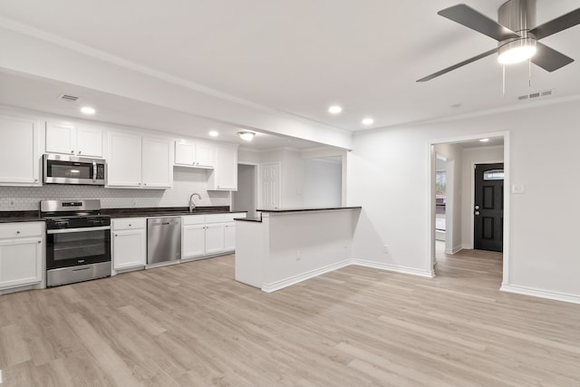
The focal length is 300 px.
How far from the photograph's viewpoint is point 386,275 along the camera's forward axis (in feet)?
15.7

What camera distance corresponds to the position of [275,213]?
3.98 m

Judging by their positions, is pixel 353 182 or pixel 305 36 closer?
pixel 305 36

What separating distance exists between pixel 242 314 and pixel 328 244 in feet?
7.31

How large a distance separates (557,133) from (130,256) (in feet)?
20.7

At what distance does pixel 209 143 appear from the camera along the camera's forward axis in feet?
20.5

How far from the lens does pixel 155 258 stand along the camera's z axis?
5.16 metres

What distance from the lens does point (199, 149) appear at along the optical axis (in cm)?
609

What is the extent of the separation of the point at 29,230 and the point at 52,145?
1261mm

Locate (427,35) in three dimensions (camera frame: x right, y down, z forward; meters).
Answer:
(1.04, -1.19, 2.25)

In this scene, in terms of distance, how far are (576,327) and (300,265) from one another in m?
3.07

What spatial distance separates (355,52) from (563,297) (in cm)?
390

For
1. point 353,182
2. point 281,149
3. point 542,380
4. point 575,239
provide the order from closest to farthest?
1. point 542,380
2. point 575,239
3. point 353,182
4. point 281,149

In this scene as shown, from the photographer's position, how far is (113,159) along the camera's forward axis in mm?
4918

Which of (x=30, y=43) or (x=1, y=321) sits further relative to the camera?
(x=1, y=321)

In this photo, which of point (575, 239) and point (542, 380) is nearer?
point (542, 380)

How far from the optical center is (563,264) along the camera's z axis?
3.67 metres

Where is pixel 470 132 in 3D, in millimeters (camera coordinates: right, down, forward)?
(2632, -884, 4340)

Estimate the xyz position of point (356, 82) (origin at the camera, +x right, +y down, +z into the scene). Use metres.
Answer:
(0.71, -1.18, 3.18)

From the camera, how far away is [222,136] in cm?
586

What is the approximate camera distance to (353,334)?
273 cm

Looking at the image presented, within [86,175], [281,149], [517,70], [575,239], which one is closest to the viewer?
[517,70]

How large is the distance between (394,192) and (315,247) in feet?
5.42
